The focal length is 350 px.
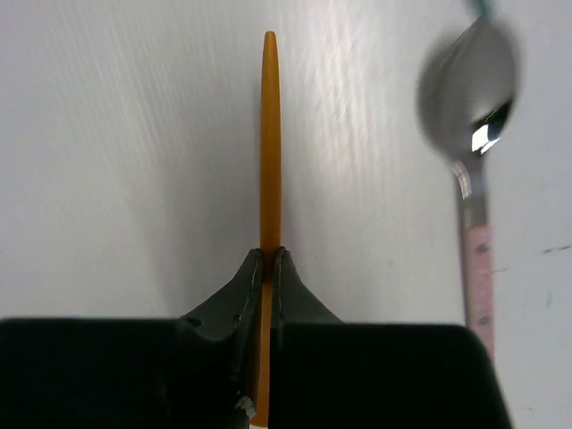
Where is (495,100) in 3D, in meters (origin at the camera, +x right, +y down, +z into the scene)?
(0.097, -0.055, 0.161)

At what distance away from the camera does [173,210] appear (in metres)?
0.19

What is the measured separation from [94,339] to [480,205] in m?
0.19

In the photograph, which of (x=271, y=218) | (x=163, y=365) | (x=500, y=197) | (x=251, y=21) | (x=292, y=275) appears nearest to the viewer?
(x=163, y=365)

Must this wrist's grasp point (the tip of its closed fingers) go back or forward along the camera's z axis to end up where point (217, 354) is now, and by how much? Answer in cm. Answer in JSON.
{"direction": "back", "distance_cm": 10.4}

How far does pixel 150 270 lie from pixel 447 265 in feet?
0.56

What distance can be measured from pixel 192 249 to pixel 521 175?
0.18 m

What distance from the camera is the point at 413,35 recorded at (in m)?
0.17

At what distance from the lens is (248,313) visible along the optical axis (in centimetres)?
8.2

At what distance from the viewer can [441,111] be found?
164mm

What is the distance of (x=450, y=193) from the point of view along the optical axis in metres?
0.19

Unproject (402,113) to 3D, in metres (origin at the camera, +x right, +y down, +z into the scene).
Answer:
(0.058, -0.053, 0.175)

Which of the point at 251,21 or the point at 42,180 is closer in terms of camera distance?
the point at 251,21

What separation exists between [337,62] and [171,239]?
5.03 inches

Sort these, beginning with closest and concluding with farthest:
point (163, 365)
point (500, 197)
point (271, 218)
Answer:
point (163, 365) < point (271, 218) < point (500, 197)

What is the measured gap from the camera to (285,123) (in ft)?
0.58

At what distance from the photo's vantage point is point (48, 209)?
0.19 meters

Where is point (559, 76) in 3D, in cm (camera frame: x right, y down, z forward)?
(13.3, -7.0, 16.9)

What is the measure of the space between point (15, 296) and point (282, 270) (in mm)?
188

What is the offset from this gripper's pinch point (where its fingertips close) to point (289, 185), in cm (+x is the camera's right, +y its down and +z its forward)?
(0.8, -3.5, 3.7)

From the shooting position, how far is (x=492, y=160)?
181 millimetres

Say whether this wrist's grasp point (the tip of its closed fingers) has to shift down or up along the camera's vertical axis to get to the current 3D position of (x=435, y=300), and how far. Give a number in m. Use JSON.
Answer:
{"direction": "down", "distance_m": 0.031}

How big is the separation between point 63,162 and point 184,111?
2.82 inches

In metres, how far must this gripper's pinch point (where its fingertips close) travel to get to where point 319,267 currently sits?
0.06

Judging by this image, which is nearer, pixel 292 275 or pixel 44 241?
pixel 292 275

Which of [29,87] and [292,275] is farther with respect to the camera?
[29,87]

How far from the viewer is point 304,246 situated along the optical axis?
0.20 m
